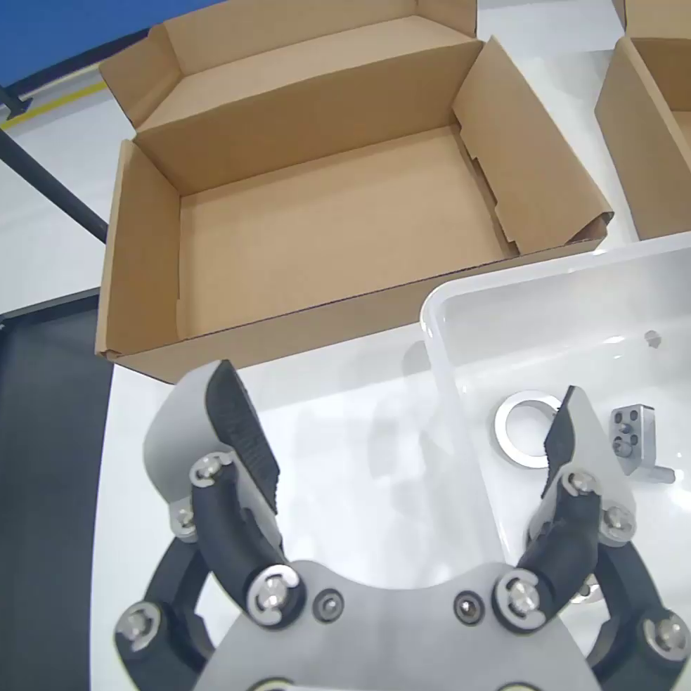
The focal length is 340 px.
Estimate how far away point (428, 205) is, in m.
0.29
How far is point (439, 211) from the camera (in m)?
0.29
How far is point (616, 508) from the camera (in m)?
0.08
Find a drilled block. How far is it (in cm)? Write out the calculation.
Position in the image: (631, 432)
Endpoints: (626, 406), (650, 482)
Size in the image = √((650 - 626)² + (482 - 406)²) = 80 px
Actual size ≈ 4.9 cm
Distance from the camera = focal length × actual size / size in the image = 340 × 4.9 / 80 = 20.8 cm
